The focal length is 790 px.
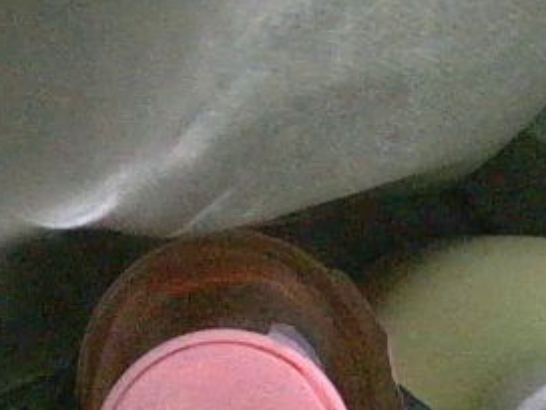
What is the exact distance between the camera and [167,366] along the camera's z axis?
0.323 feet

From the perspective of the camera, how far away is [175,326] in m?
0.114

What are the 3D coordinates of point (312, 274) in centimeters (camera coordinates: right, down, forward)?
(0.6, 1.1, 12.4)

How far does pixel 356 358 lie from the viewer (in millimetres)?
118

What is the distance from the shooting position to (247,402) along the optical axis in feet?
0.326

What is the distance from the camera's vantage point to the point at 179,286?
119 mm

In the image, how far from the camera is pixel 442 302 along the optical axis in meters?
0.165

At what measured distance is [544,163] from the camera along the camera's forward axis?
204 millimetres

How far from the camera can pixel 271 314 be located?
4.55 inches

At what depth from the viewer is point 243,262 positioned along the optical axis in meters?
0.122
